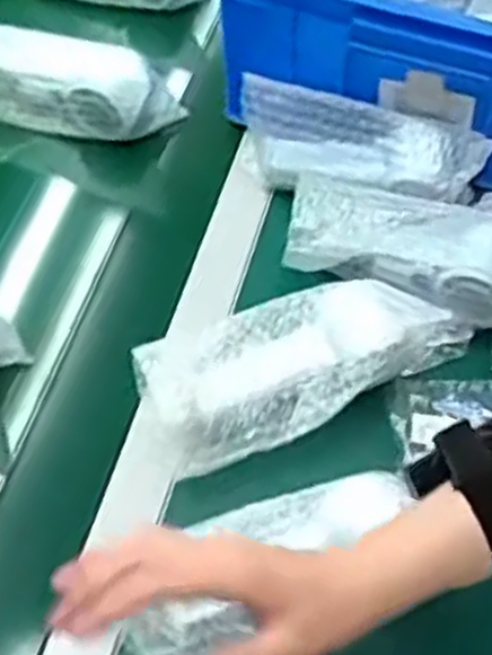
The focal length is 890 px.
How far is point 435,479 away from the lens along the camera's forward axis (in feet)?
1.464

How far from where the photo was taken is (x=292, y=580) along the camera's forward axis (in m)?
0.393

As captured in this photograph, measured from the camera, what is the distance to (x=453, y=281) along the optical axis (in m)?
0.625

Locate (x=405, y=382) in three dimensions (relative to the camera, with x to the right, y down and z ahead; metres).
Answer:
(0.117, 0.041, 0.640)

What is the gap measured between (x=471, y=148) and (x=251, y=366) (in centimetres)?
25.5

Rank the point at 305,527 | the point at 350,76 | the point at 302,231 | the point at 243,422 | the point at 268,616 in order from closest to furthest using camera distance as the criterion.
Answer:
the point at 268,616 < the point at 305,527 < the point at 243,422 < the point at 302,231 < the point at 350,76

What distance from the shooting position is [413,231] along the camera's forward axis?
63.8cm

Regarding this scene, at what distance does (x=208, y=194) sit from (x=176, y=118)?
22.4cm

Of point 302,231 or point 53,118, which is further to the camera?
point 53,118

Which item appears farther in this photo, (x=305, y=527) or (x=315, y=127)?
(x=315, y=127)

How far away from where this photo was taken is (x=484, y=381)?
637mm

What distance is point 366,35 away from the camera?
2.160 ft

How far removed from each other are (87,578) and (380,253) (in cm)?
35.0

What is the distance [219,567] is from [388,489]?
7.14 inches

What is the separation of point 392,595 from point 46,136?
1.807 ft

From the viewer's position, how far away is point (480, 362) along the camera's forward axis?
0.648 meters

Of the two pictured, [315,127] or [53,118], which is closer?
[315,127]

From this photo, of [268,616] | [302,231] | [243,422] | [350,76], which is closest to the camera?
[268,616]

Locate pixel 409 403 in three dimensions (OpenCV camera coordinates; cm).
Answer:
(11.7, 5.4, 62.5)

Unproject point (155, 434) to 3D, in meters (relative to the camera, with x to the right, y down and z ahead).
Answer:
(-0.058, 0.071, 0.598)

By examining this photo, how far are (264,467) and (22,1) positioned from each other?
1.852 feet

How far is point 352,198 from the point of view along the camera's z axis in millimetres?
647

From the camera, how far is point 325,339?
0.607 m
